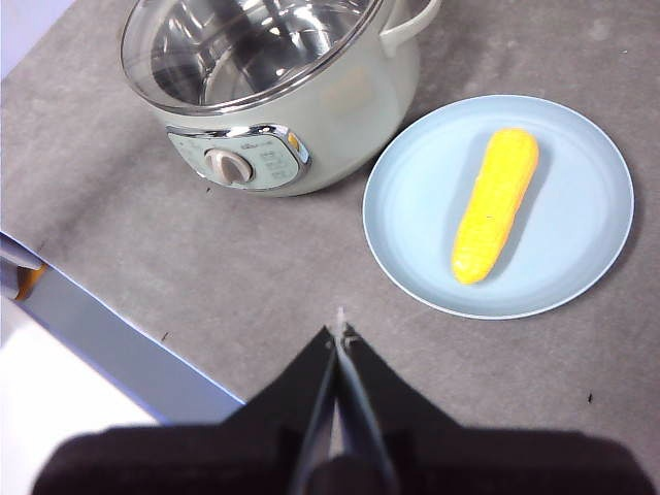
> In the wrist camera's frame, what's the left/right, up/down and forward/back translation from the corn at pixel x=495, y=202 to the plate at pixel x=588, y=186? (Unit: inches)
3.1 to the right, 0.6 up, 0.7 forward
> To put the steamer at pixel x=279, y=84 where the plate at pixel x=588, y=186 is, should it go right or left in the photo?
right
> Which direction on screen, down or up, brings the corn at pixel x=495, y=202 to the steamer at pixel x=279, y=84?
up
> Compared with 2in, is the corn at pixel x=495, y=202 narrower? Write 1 for yes and 0 for no.
1
